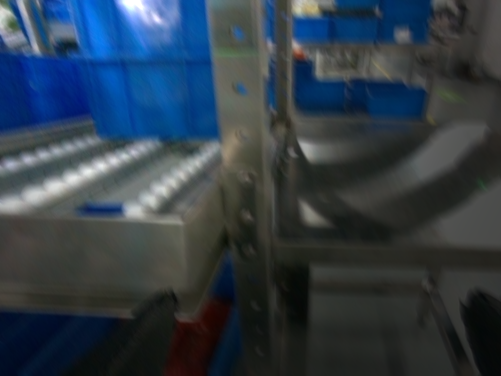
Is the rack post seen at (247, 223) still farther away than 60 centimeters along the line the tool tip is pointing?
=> No.
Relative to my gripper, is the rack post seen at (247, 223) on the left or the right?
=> Left.
